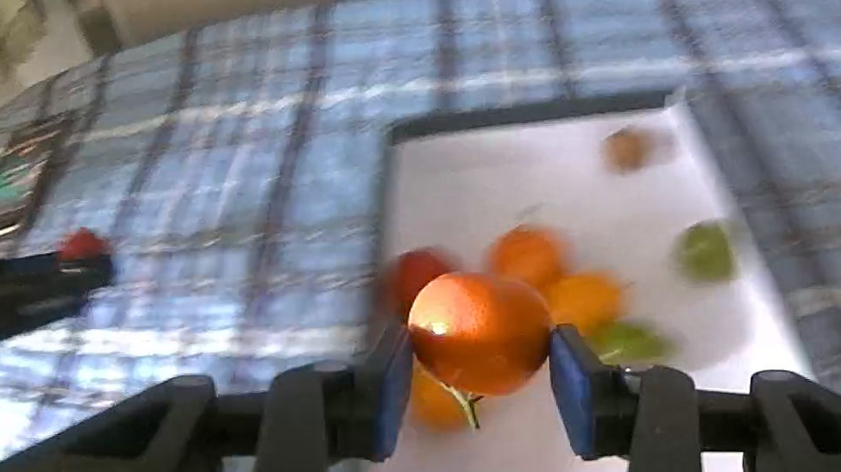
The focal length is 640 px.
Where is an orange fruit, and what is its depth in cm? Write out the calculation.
Location: (478, 332)
Edge pixels: (469, 394), (487, 275)
Apparent size = √((487 − 469)² + (394 − 275)²) = 120 px
Physical size ≈ 2.8 cm
Distance from the camera = focal length × physical size / apparent size = 640 × 2.8 / 120 = 14.9 cm
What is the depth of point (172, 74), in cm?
52.6
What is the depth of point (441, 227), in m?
0.352
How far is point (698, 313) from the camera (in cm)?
28.5
